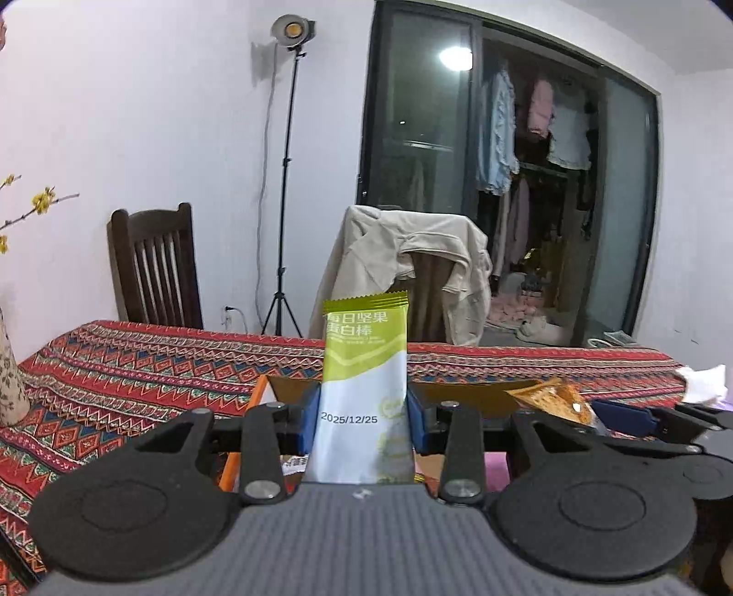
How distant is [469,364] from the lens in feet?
1.85

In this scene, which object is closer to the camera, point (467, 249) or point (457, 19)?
point (467, 249)

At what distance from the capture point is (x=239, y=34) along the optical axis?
1101mm

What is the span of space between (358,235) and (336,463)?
3.393 feet

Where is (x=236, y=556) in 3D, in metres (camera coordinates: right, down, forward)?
(-0.020, 0.039, 0.040)

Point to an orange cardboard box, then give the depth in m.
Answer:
(280, 384), 0.355 m

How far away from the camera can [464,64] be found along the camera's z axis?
5.468 ft

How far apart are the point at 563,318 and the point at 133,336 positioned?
3.48 meters

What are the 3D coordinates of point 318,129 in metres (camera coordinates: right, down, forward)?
(-0.239, -0.920, 1.615)

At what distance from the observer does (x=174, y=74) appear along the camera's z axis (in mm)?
743

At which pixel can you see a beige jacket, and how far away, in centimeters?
(403,275), 113.9 centimeters

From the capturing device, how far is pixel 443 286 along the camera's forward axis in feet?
3.80

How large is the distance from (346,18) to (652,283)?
2.87 metres

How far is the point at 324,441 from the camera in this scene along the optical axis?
121 mm

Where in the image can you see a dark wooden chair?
[154,266]

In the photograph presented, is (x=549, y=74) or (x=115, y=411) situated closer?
(x=115, y=411)

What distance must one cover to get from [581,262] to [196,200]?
3.42 metres

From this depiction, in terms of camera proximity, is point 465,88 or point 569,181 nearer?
point 465,88

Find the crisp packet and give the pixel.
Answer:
(550,399)

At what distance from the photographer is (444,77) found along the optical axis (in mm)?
1706

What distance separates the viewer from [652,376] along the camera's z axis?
0.53 m

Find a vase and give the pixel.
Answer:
(9, 381)
